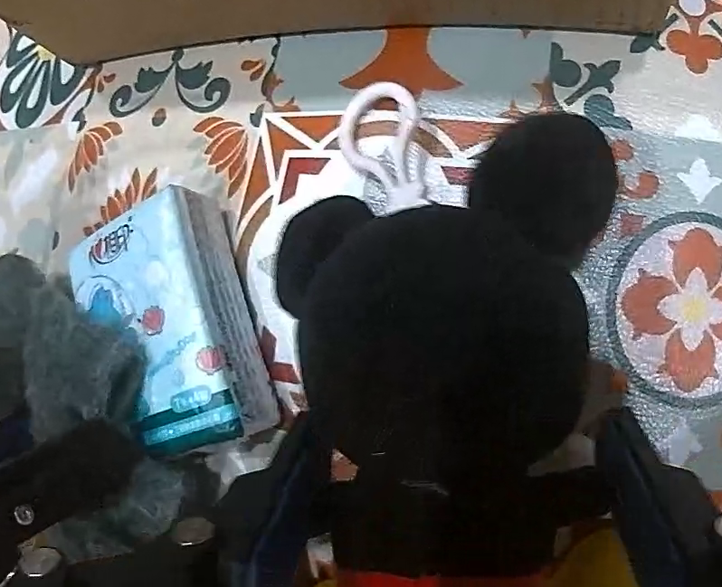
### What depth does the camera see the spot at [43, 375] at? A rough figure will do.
6 inches.

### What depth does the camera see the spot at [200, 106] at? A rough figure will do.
7 inches.

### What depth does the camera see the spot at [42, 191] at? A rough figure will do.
8 inches.

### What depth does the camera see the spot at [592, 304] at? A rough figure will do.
6 inches.

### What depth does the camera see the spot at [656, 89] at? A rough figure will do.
5 inches.

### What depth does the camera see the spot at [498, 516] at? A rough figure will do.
4 inches.

